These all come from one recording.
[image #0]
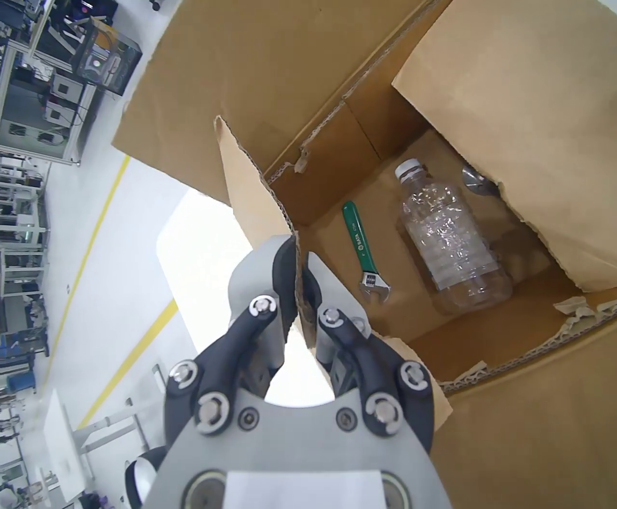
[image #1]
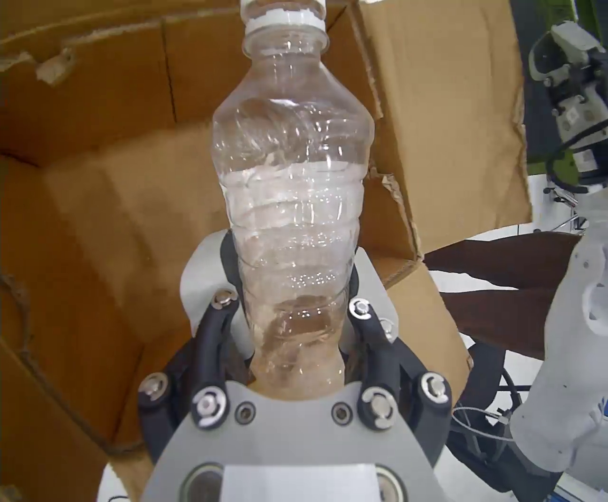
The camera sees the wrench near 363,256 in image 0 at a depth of 13 inches.
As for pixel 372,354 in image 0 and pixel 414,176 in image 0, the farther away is pixel 414,176 in image 0.
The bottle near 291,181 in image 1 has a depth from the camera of 3 inches.
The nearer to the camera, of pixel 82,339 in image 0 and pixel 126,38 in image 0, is pixel 126,38 in image 0.
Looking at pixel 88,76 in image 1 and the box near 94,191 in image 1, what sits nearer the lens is pixel 88,76 in image 1.
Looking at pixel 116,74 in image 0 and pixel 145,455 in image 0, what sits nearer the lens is pixel 145,455 in image 0.
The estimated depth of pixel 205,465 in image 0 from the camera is 2 inches.
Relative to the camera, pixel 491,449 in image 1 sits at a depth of 33 inches.
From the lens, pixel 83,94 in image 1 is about 6 inches away.
